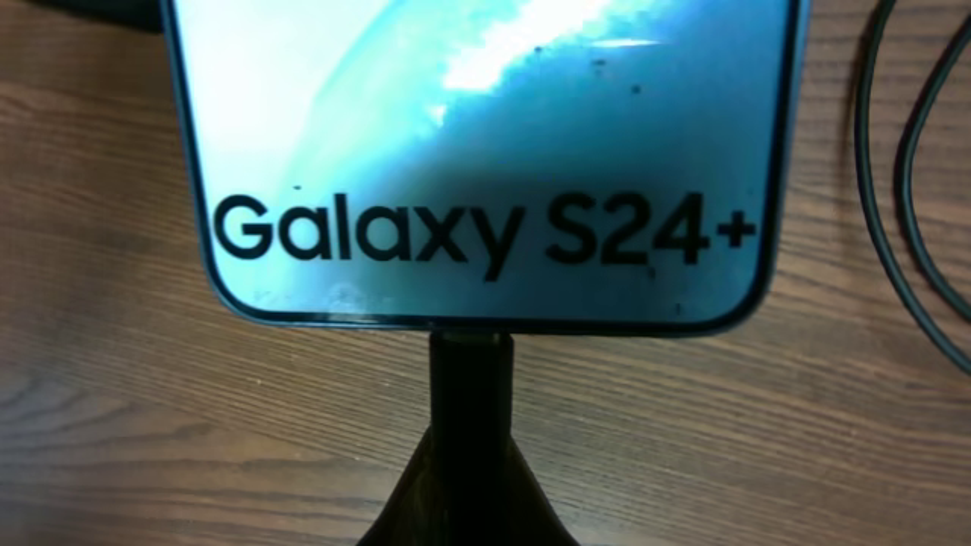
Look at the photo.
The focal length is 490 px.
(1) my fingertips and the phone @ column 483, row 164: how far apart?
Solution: ~5.9cm.
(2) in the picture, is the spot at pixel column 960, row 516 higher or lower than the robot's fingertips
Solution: Lower.
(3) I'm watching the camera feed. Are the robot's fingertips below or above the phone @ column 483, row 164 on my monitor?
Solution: Below.
